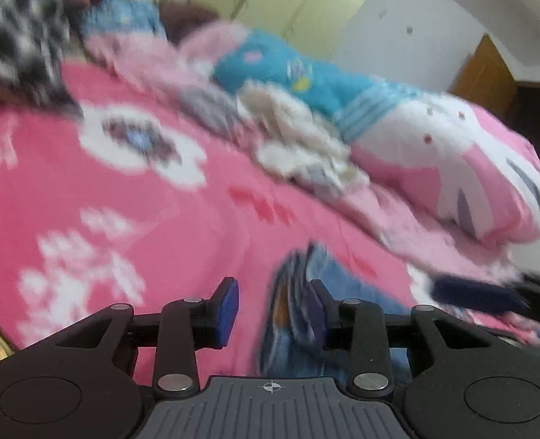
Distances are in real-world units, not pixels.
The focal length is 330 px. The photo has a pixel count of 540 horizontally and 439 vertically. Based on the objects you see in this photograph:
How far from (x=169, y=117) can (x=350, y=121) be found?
429mm

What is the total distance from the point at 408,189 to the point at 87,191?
0.740m

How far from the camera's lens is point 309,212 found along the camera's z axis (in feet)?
1.861

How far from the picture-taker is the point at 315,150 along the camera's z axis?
701 millimetres

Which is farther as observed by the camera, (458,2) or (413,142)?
(458,2)

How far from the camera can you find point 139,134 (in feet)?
1.481

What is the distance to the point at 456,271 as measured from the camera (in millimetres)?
634

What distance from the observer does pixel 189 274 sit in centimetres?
24.2

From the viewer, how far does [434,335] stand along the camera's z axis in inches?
3.04

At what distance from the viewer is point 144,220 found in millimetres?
273

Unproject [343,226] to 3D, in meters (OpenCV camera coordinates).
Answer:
(0.137, 0.013, 0.608)

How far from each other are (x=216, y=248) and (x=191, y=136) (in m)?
0.348

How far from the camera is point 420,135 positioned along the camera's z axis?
71.8cm

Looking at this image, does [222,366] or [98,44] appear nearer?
[222,366]

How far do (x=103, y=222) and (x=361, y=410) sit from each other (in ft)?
0.761

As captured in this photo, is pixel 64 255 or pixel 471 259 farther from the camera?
pixel 471 259

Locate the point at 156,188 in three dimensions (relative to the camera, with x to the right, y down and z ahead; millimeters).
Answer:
(-121, -32, 338)

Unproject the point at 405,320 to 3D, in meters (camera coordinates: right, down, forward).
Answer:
(0.042, 0.032, 0.094)

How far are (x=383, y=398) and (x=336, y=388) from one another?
0.010 metres

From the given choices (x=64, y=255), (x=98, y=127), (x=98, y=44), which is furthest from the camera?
(x=98, y=44)

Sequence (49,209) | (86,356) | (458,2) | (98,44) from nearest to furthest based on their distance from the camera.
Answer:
1. (86,356)
2. (49,209)
3. (98,44)
4. (458,2)

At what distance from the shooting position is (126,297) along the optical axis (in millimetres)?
183

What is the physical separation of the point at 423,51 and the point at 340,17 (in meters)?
0.861
